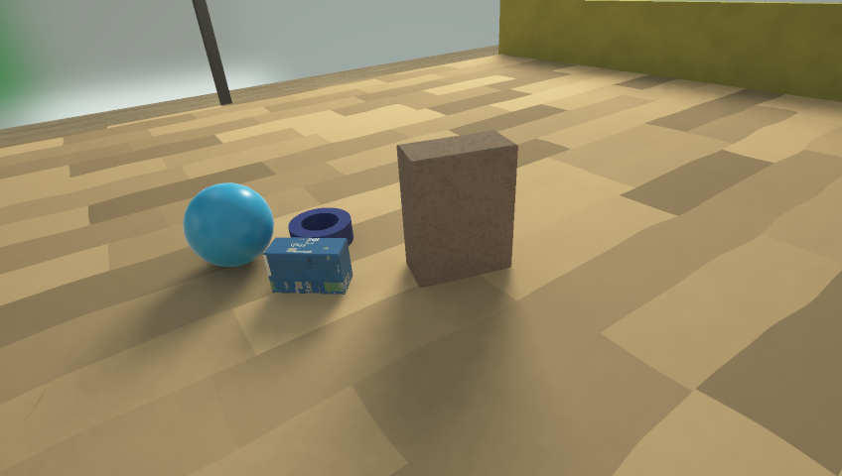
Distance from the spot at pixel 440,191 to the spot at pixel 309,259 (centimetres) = 10.3
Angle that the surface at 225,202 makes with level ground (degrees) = 35
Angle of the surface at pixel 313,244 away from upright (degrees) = 90
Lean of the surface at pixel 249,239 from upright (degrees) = 2
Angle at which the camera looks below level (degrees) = 30
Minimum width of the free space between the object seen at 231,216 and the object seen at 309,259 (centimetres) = 1.7
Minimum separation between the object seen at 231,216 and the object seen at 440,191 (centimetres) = 10.7
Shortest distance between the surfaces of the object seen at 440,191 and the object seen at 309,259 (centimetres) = 4.3
